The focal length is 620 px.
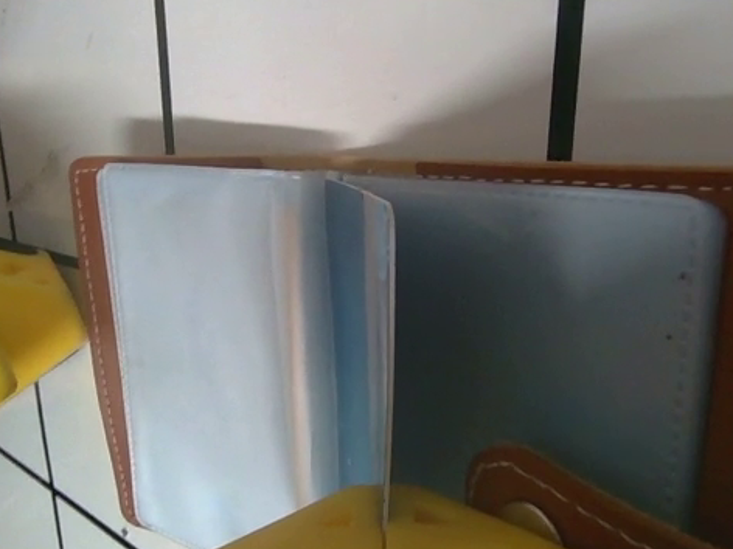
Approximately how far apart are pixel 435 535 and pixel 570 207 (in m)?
0.046

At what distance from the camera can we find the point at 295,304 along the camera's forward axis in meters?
0.117

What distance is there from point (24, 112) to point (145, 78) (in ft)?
0.232

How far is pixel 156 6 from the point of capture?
0.147 metres

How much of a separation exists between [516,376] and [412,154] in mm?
43

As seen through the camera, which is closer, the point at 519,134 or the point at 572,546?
the point at 572,546

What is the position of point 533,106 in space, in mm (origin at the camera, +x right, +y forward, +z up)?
(26, 94, 26)

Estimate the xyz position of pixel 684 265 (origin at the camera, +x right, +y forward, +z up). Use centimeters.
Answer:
(3.8, 7.4, 0.1)

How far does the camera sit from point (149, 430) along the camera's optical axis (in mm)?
155

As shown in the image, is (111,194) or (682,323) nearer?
(682,323)

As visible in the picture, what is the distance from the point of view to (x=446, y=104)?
0.104 meters

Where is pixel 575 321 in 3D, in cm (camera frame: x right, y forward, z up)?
(2.9, 8.4, -0.7)

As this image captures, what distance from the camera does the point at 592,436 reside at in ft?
0.278

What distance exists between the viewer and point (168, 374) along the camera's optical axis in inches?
5.74

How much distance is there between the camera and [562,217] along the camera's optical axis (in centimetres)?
8.4

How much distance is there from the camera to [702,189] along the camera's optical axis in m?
0.072

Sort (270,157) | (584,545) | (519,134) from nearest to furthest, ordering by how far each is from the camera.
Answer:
(584,545), (519,134), (270,157)

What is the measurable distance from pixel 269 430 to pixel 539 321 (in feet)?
0.219

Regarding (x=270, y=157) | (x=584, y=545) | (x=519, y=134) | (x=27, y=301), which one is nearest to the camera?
(x=584, y=545)

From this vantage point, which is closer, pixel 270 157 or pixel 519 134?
pixel 519 134

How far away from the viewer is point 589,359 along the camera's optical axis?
8.4 centimetres

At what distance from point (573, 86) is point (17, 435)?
26.3 cm

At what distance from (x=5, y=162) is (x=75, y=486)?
122 mm
